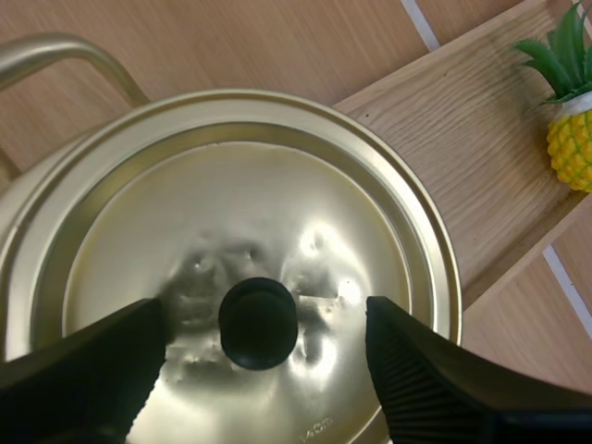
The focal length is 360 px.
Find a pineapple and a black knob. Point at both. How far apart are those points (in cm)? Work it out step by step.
Pineapple: pixel (573, 140), depth ≈ 24.6 cm
Black knob: pixel (257, 323), depth ≈ 11.7 cm
Offset in the image plane ≈ 22.1 cm
Depth offset = 24.6 - 11.7 = 12.9 cm
Distance = √(offset in the image plane² + depth offset²) = √(22.1² + 12.9²) = 25.6 cm
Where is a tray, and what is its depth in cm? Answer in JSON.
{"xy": [463, 147], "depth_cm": 25.8}
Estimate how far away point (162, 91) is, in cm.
20.1
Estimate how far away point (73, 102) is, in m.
0.19
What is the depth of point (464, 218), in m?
0.25
